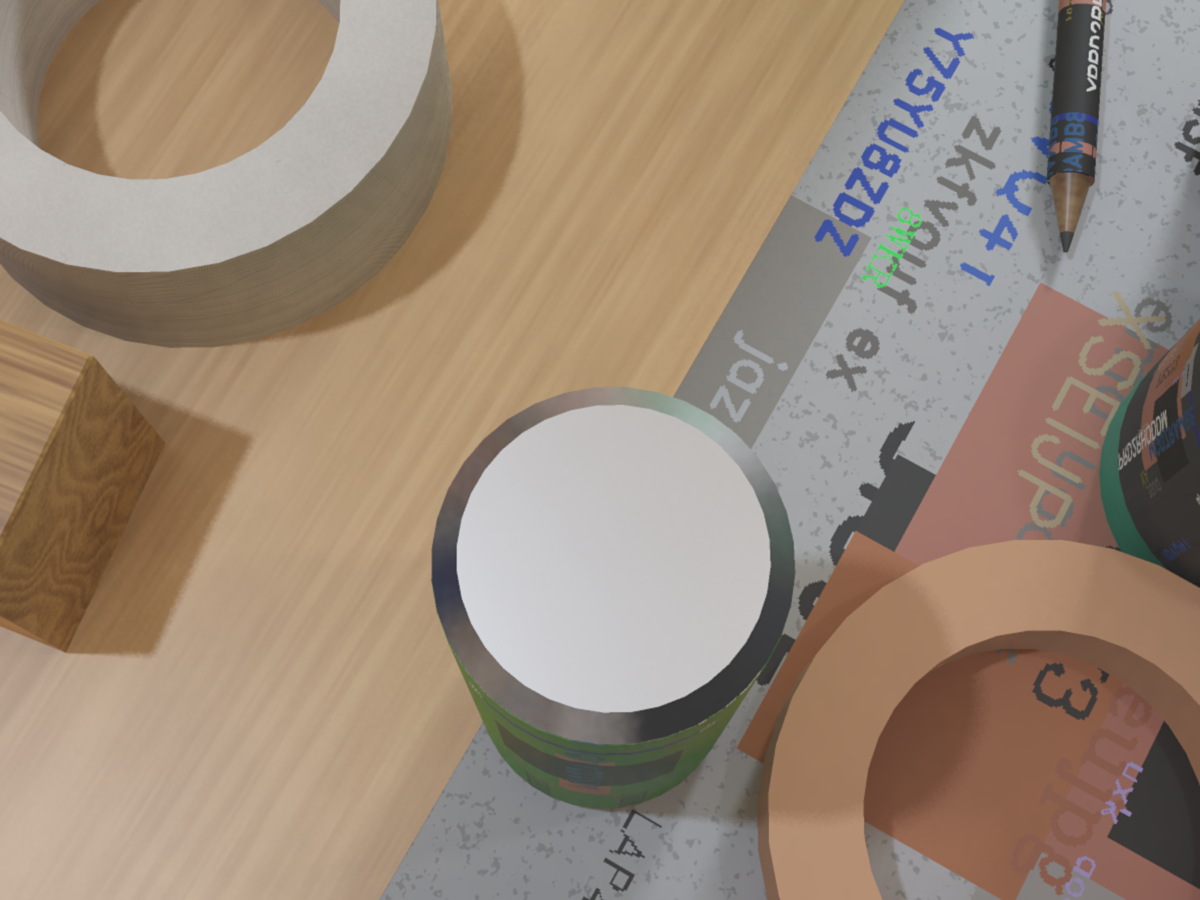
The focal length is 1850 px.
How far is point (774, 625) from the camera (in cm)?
26.6
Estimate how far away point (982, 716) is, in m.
0.394
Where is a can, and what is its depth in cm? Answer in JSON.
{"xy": [611, 588], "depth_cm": 26.4}
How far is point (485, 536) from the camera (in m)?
0.266
